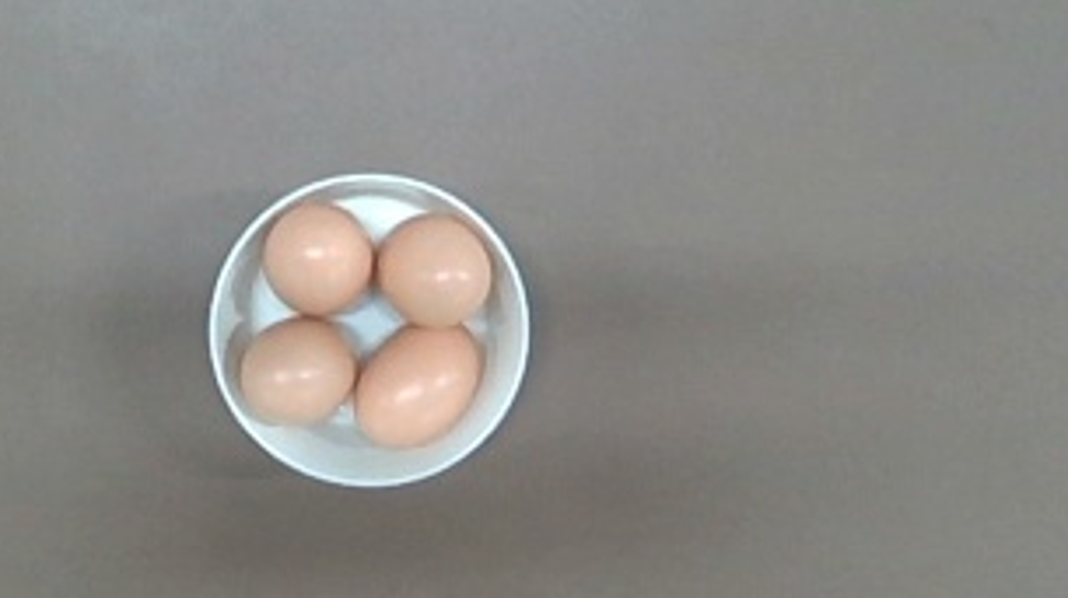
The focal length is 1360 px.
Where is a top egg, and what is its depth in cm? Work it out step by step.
Pixel: (313, 250)
Edges: (279, 221), (356, 297)
Apparent size = sqrt((356 - 279)^2 + (297 - 221)^2) = 108 px
Real size: about 4.0 cm
Distance = focal length * real size / apparent size = 1360 * 4.0 / 108 = 50.4 cm
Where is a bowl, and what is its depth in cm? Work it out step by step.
Pixel: (327, 449)
Edges: (208, 332), (526, 332)
Apparent size = 526 - 208 = 318 px
Real size: about 12.2 cm
Distance = focal length * real size / apparent size = 1360 * 12.2 / 318 = 52.2 cm
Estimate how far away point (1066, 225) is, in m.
0.556
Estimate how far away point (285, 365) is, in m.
0.505
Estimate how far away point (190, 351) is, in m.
0.556
